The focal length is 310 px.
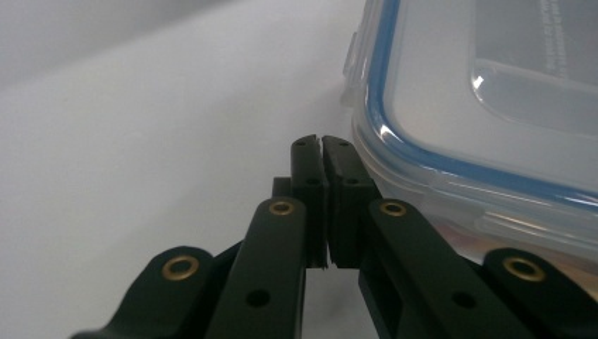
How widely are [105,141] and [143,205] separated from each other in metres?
0.04

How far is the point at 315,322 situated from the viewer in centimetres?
11.4

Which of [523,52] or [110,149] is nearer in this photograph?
[110,149]

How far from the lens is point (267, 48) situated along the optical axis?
0.565 ft

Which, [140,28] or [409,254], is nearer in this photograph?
[409,254]

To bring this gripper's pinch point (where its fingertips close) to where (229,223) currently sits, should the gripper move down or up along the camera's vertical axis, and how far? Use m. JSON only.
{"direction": "down", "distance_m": 0.021}

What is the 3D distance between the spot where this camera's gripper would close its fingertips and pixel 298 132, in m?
0.04

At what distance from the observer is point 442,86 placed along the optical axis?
0.544ft

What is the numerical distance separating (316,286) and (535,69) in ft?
0.58

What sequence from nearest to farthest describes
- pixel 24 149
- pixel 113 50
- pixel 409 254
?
pixel 409 254, pixel 24 149, pixel 113 50

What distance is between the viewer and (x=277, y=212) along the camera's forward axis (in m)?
0.08

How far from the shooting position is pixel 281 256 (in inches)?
2.47

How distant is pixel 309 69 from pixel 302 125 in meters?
0.04

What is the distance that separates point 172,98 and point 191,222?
0.07 meters

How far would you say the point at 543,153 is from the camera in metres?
0.15

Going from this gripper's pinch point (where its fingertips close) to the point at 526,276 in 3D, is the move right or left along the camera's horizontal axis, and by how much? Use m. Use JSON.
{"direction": "right", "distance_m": 0.035}

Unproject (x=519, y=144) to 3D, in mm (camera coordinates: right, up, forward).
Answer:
(111, 13, 153)

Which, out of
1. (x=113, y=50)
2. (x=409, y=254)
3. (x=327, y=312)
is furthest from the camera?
(x=113, y=50)

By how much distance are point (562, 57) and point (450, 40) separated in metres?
0.07

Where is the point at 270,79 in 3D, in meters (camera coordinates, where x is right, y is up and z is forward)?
(-0.015, 0.048, 0.163)

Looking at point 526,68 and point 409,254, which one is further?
point 526,68

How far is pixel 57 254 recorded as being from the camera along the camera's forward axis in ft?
0.39

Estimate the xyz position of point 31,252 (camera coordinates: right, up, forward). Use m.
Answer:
(-0.105, -0.032, 0.119)

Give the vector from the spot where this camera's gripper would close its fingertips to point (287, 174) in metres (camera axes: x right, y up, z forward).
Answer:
(-0.015, 0.000, 0.028)

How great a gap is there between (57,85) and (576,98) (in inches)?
10.97

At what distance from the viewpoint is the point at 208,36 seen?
17.4 centimetres

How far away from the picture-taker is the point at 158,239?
12.4 centimetres
